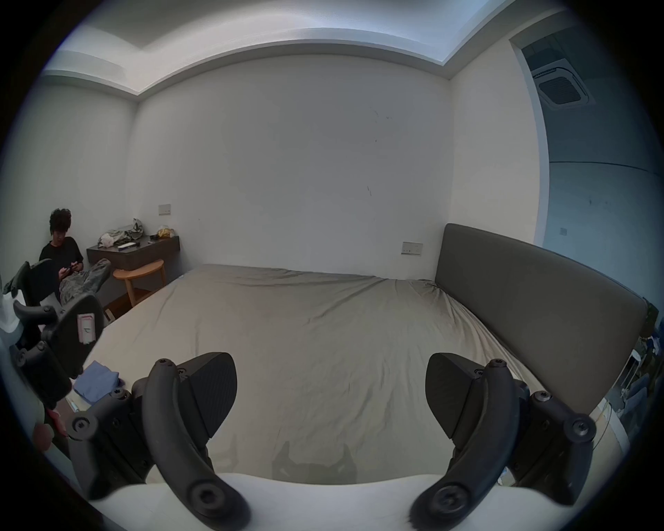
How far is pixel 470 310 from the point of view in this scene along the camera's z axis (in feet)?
3.257

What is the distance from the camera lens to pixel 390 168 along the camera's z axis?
1.278 metres

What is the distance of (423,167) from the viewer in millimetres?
1267

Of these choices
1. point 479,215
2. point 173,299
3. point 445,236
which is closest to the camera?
point 173,299

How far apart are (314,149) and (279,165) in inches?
10.81

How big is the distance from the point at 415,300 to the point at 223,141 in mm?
1826

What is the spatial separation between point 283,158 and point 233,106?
681 mm

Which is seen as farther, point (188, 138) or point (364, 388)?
point (188, 138)

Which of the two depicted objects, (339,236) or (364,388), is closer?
(364,388)

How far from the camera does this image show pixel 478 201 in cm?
101.4

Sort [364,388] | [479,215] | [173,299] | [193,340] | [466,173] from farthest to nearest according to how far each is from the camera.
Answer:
[466,173]
[479,215]
[173,299]
[193,340]
[364,388]

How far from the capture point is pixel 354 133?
1.201m

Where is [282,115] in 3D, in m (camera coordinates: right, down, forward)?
(-0.369, -1.112, 1.147)

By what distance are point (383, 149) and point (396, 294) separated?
1035mm

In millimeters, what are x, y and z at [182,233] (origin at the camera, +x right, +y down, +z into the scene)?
(-1336, -291, 1406)

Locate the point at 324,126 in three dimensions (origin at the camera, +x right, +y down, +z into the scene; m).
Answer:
(-0.055, -1.006, 1.181)

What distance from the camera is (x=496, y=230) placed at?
2.827 feet

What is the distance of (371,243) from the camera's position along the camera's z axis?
144.7 centimetres

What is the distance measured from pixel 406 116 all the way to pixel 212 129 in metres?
1.540

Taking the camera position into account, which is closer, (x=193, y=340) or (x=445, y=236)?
(x=193, y=340)

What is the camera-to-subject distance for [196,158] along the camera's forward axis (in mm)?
1213

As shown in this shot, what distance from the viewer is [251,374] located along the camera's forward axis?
55.0cm

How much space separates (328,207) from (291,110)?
81.6cm
